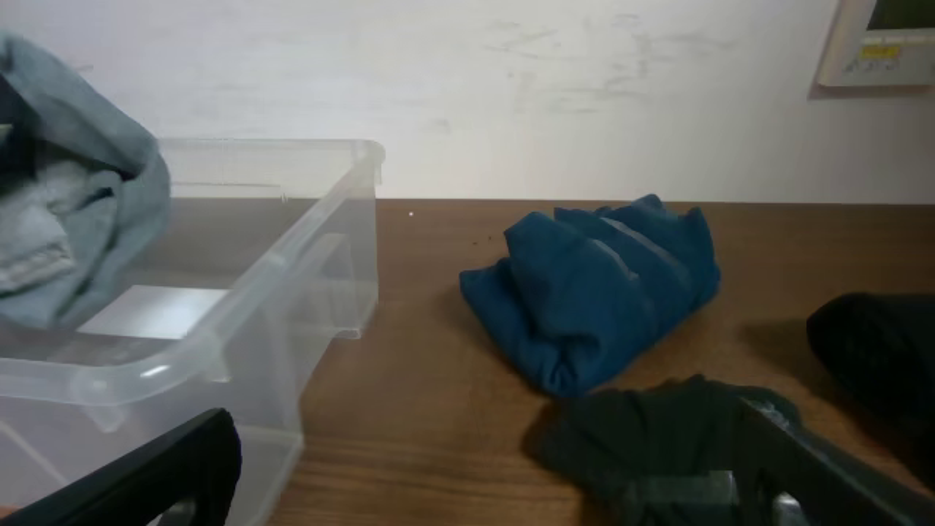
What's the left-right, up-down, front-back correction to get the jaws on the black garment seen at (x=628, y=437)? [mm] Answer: right 89, then down 122, then forward 122
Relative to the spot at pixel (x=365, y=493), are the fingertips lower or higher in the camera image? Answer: higher
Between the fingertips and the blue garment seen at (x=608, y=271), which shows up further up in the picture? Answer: the blue garment seen at (x=608, y=271)
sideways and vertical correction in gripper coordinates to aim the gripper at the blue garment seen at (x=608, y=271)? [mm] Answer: right 92, then down 62
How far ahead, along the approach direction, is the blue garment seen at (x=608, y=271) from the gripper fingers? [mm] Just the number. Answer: 204
